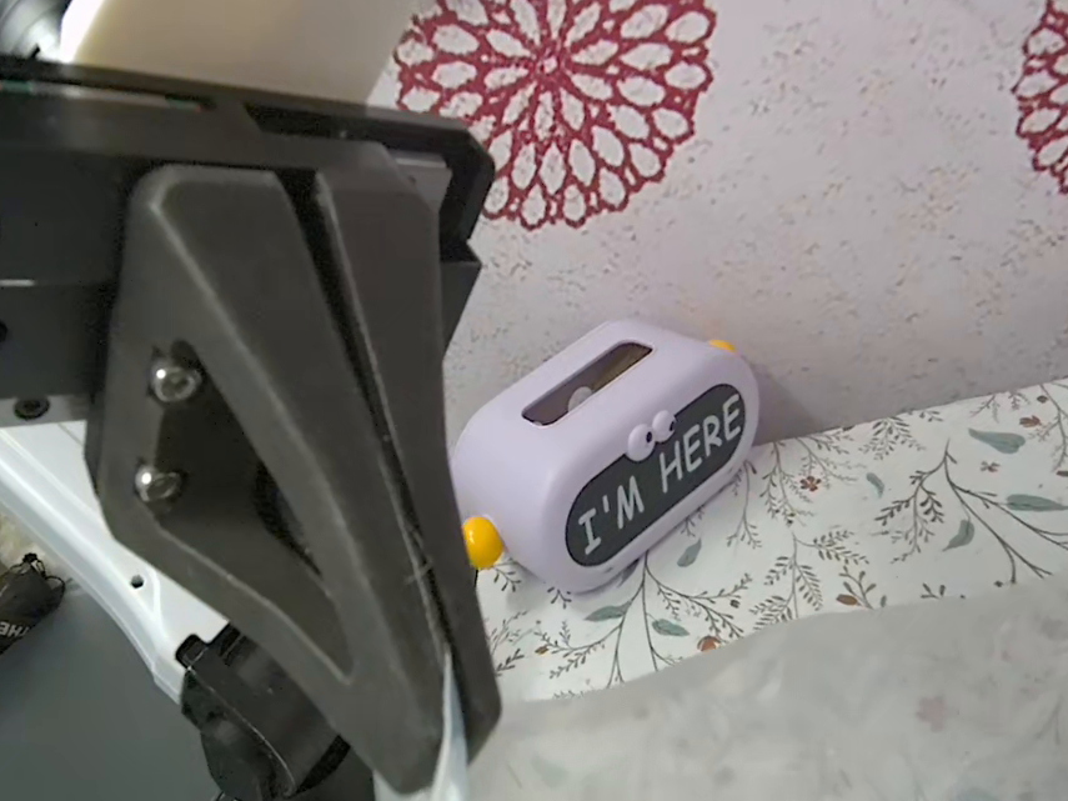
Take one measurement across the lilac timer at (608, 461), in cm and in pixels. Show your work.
Physical size ≈ 13.2 cm
Edge pixels: (540, 367), (662, 535)
Size in the image = √((662 - 540)² + (535 - 367)²) = 208 px
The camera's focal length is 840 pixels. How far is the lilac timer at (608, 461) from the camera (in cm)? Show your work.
Distance from the camera = focal length × physical size / size in the image = 840 × 13.2 / 208 = 53.3 cm
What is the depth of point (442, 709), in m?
0.11
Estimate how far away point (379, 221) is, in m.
0.12
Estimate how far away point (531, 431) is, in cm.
52.9
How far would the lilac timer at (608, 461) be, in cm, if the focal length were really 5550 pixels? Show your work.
Distance from the camera = focal length × physical size / size in the image = 5550 × 13.2 / 208 = 352.2 cm
